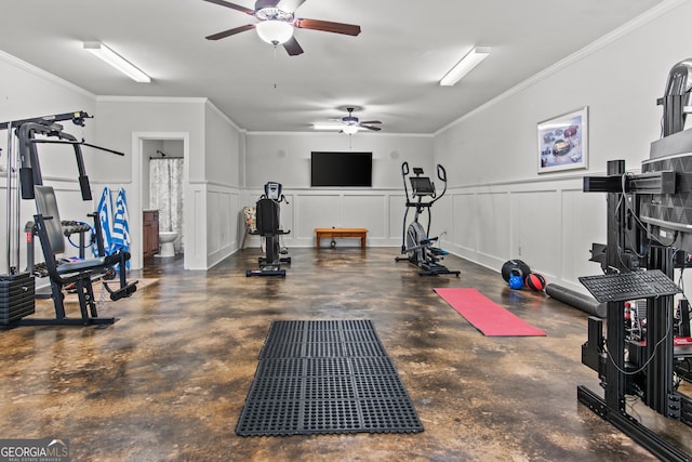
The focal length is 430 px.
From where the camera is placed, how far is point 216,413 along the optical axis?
224 centimetres

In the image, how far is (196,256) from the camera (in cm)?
715

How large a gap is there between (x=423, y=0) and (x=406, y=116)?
4.98m

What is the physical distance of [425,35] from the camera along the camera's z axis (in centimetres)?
436

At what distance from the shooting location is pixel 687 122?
3.32 m

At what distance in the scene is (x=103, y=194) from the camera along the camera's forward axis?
6.38 metres

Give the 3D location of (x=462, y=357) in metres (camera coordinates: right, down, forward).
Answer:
(0.83, 0.91, 3.08)

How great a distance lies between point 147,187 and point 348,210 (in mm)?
4683

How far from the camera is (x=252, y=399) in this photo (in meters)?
2.39

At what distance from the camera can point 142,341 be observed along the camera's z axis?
342cm

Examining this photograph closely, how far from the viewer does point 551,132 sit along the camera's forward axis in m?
5.33

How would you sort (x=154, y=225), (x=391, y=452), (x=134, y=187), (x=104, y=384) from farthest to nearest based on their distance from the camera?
(x=154, y=225) > (x=134, y=187) > (x=104, y=384) > (x=391, y=452)

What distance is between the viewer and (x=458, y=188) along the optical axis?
29.1 ft

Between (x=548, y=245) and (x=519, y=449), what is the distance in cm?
409

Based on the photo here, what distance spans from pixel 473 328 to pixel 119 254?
3.37m

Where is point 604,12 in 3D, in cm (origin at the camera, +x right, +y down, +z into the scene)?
(227, -192, 376)

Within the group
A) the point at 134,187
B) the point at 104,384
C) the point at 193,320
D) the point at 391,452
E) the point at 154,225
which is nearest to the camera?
the point at 391,452

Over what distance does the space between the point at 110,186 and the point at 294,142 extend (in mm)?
4726

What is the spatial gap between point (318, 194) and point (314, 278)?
4664mm

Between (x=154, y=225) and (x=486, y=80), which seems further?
(x=154, y=225)

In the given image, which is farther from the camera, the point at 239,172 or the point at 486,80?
the point at 239,172

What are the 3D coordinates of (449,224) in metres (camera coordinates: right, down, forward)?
(2.31, -0.14, 9.56)

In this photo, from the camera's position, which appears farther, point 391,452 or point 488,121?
point 488,121
